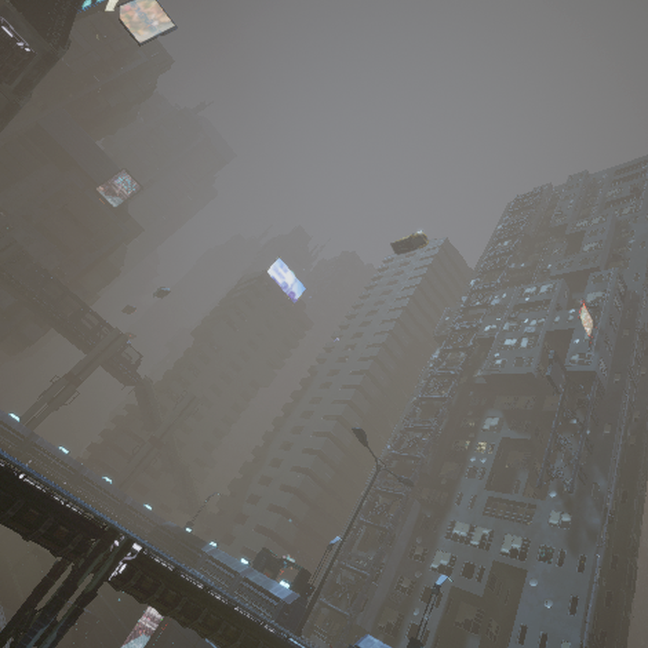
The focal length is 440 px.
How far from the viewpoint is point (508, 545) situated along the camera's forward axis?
35923mm

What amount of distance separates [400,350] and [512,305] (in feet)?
82.1

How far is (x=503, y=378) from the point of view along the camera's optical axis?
46755 mm

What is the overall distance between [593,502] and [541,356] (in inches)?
627

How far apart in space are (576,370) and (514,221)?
37532 mm

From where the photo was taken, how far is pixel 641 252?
164 feet

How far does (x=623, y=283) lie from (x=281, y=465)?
167ft

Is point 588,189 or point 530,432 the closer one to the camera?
point 530,432

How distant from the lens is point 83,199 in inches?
3000

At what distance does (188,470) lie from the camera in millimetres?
69695

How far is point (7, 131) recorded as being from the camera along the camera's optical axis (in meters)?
82.3

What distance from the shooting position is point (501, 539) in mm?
36547

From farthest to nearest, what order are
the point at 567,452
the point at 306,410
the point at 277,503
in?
the point at 306,410, the point at 277,503, the point at 567,452

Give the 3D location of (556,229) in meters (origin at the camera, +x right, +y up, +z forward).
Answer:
(34.88, 14.04, 63.38)

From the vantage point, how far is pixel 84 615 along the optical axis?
3998cm

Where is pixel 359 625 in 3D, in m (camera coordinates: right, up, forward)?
(3.22, -26.17, 37.88)

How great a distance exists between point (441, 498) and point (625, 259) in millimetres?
36334

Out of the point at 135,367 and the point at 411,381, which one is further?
the point at 411,381

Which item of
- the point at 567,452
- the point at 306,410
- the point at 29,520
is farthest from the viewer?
the point at 306,410

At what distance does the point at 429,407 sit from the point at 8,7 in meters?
56.2

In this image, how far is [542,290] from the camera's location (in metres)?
52.3

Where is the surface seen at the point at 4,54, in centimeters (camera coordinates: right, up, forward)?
(-2707, 2305, 4034)

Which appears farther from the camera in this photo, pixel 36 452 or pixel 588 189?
pixel 588 189
